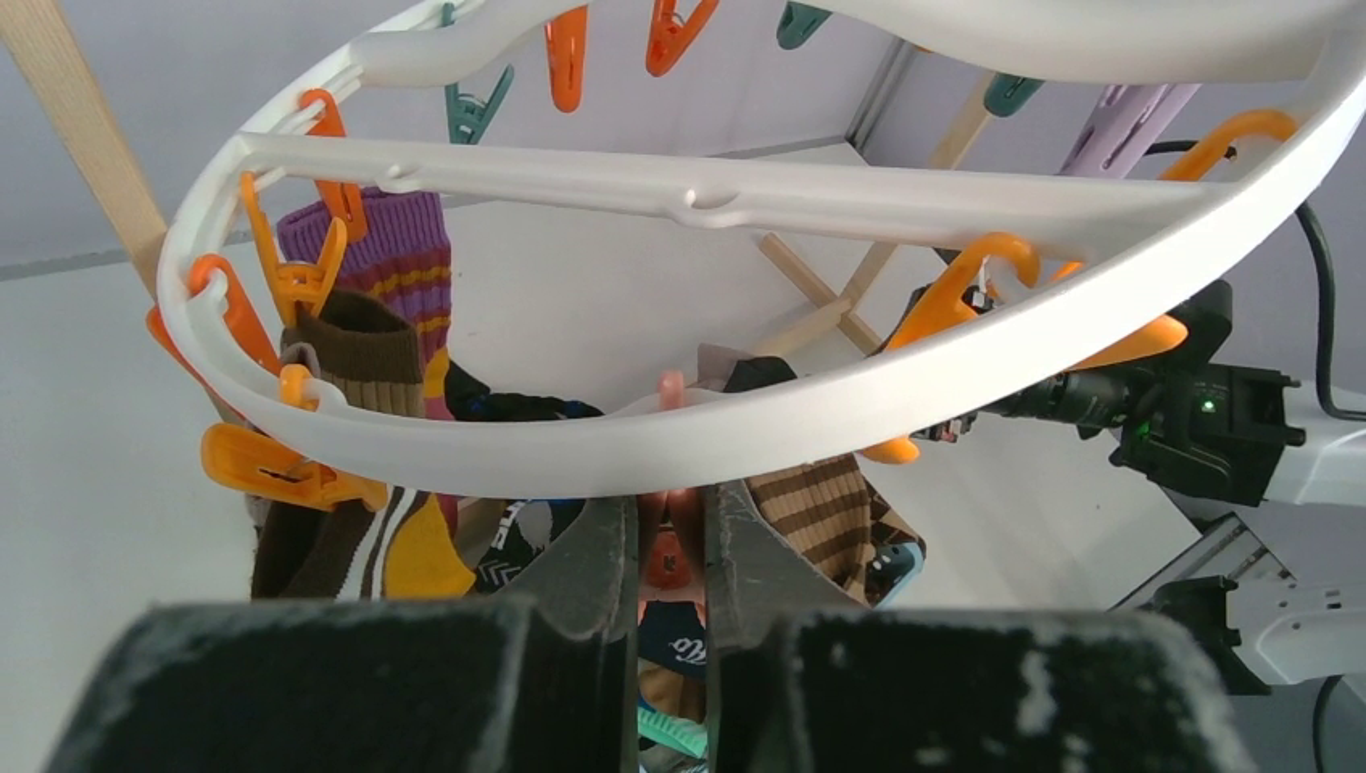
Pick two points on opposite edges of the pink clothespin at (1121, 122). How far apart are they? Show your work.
Physical size: about 2.3 cm
Endpoints: (1097, 102), (1149, 145)
Size in the image = sqrt((1149 - 1097)^2 + (145 - 102)^2) = 67 px
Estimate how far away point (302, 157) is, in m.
0.224
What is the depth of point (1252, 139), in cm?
12.5
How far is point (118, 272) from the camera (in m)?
0.631
